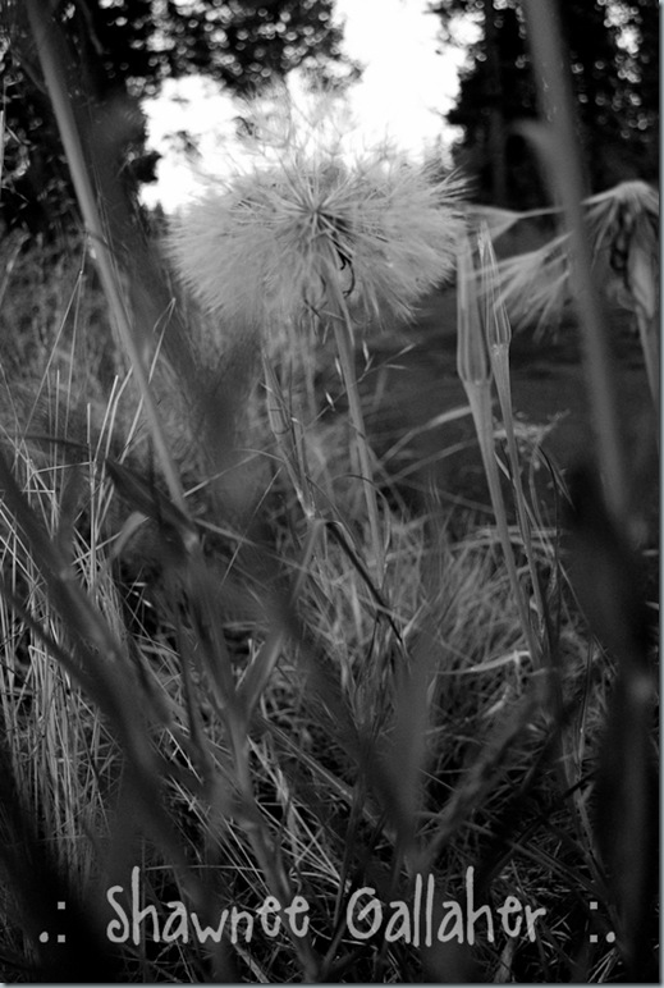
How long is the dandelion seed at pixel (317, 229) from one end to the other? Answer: Around 9 cm
